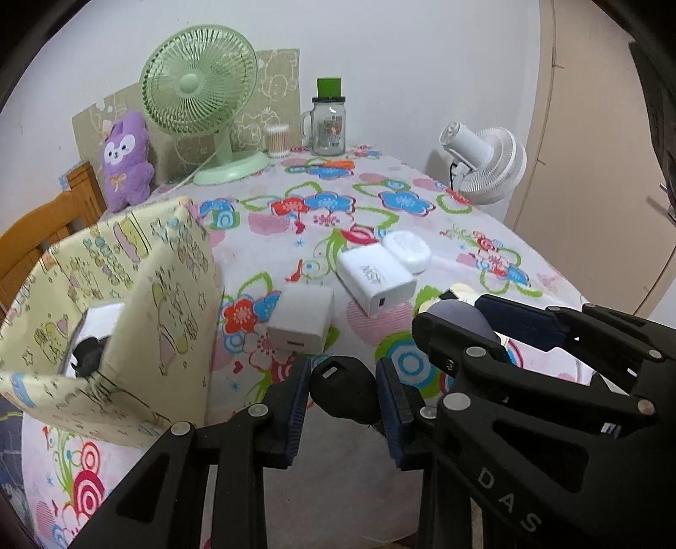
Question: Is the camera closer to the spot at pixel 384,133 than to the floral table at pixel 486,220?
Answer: no

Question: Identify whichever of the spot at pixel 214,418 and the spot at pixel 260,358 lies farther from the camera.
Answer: the spot at pixel 260,358

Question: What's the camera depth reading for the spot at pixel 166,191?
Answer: 0.432 meters

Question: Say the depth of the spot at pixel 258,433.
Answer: 0.069 meters

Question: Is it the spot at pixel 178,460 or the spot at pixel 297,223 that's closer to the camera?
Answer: the spot at pixel 178,460

